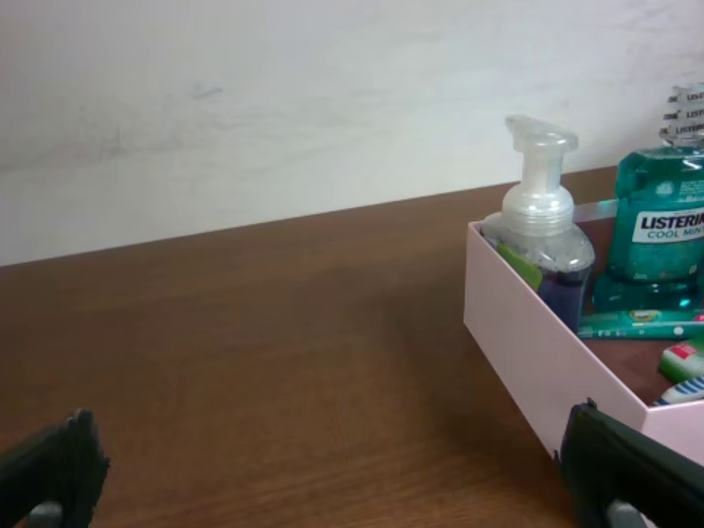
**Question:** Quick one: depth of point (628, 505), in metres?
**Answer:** Around 0.078 metres

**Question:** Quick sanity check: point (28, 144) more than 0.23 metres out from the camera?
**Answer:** Yes

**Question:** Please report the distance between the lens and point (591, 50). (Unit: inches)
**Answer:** Around 23.7 inches

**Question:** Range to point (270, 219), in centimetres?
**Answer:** Around 62.4 centimetres

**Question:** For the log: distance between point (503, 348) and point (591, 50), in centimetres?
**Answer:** Around 47.0 centimetres

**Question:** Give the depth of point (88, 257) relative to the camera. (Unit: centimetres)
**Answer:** Around 57.7 centimetres

